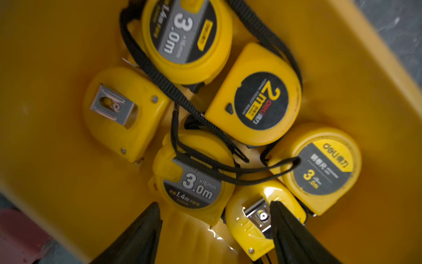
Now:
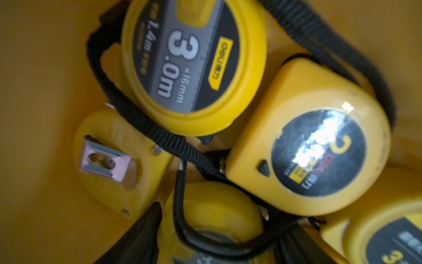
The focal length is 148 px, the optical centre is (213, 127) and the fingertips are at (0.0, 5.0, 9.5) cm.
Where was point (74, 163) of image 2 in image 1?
[83, 109]
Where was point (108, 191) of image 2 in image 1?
[109, 132]
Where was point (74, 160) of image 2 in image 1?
[83, 106]
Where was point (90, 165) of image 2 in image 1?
[99, 107]
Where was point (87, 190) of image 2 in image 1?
[90, 134]
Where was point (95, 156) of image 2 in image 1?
[104, 101]
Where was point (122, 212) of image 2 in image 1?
[120, 151]
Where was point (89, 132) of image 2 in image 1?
[102, 81]
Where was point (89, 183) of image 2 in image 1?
[93, 125]
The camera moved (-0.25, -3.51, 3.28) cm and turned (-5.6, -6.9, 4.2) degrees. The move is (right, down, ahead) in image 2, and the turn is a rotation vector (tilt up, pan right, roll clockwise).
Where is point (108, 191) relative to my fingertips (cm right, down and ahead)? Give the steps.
In image 1: (109, 132)
Lens distortion: small
Without the rotation = (109, 132) rotated by (5.6, 6.9, -4.2) degrees = (134, 124)
Disparity in y = 124 - 191 = -67 px
Pixels from centre = 124 - 127 = -3 px
Depth = (focal length · move down - pixels from centre · move ahead) / disparity = (148 · (-3.51) - (-3) · 3.28) / (-67) = (-519.48 - (-9.84)) / (-67) = -509.64 / (-67) = 7.6 cm
Right of the camera ≈ -5.4 cm
Down from the camera ≈ 3.1 cm
From the fingertips = (right, down, depth) - fingertips = (-5.4, 3.1, 7.6) - (0.0, 5.0, 9.5) = (-5.4, -1.9, -1.9) cm
Would closing now pinch that exact spot? no
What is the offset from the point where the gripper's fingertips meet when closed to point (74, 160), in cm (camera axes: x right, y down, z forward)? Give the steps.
In image 1: (83, 106)
Lens distortion: small
Without the rotation = (83, 106) rotated by (5.6, 6.9, -4.2) degrees = (109, 102)
Disparity in y = 102 - 160 = -58 px
Pixels from centre = 102 - 127 = -25 px
Depth = (focal length · move down - pixels from centre · move ahead) / disparity = (148 · (-3.51) - (-25) · 3.28) / (-58) = (-519.48 - (-82)) / (-58) = -437.48 / (-58) = 7.5 cm
Right of the camera = (x - centre x) · depth / focal length = (74 - 213) · 7.5 / 148 = -7.0 cm
Down from the camera = (y - centre y) · depth / focal length = (160 - 127) · 7.5 / 148 = 1.7 cm
From the fingertips = (right, down, depth) - fingertips = (-7.0, 1.7, 7.5) - (0.0, 5.0, 9.5) = (-7.0, -3.3, -2.0) cm
Would closing now pinch that exact spot? no
